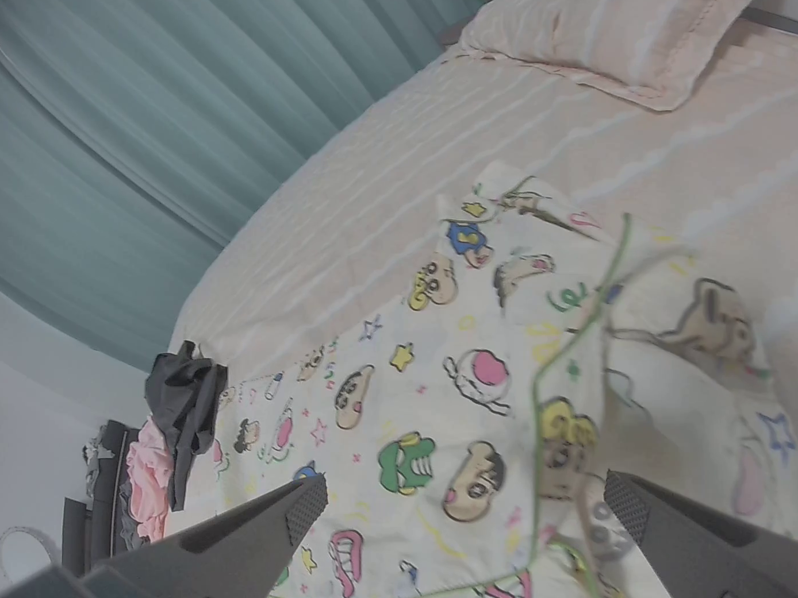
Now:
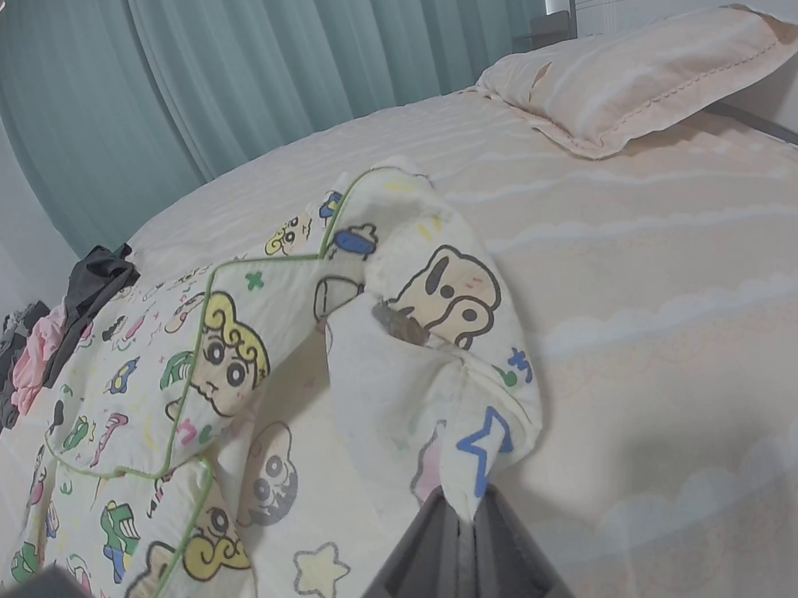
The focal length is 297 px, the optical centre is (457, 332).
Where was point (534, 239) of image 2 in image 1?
[697, 225]
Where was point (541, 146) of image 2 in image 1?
[610, 106]
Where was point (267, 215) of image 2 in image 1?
[351, 262]
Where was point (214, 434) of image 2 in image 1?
[558, 518]
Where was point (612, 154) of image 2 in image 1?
[685, 100]
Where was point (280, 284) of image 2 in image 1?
[586, 362]
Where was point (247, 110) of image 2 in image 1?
[229, 164]
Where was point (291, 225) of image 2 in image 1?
[429, 273]
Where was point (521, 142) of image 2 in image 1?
[585, 105]
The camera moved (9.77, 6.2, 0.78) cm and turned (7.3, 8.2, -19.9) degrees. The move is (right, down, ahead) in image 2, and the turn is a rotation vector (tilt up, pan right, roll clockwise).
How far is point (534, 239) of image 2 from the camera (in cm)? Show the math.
Match in image 1: (697, 225)
Lens distortion: too large to triangulate
Estimated depth ≈ 17.5 cm
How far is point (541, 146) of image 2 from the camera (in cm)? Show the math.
Match in image 1: (610, 106)
Lens distortion: too large to triangulate
Estimated depth ≈ 28.7 cm
